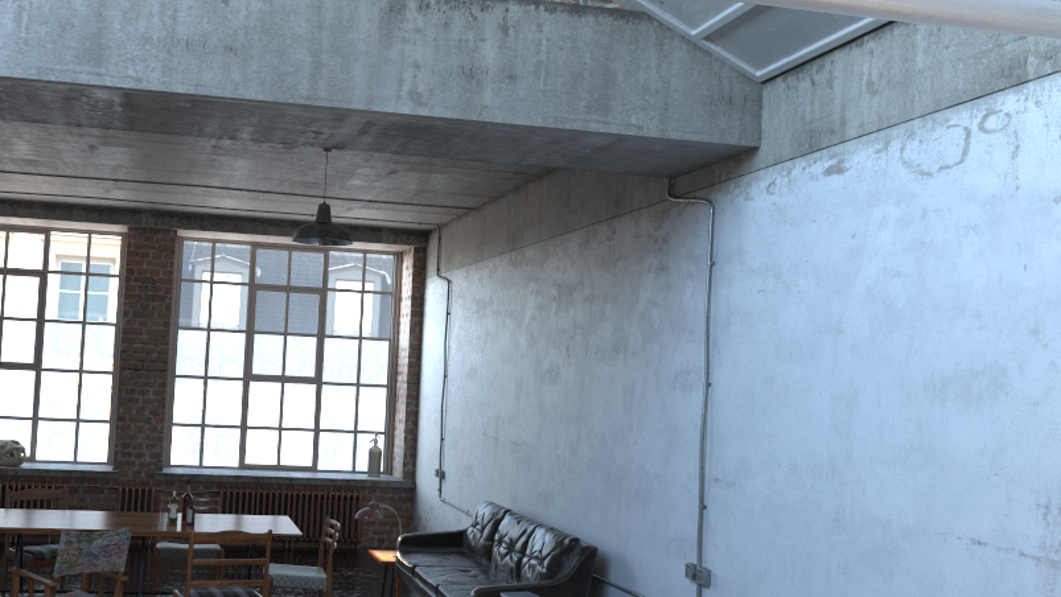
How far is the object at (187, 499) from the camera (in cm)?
902.2
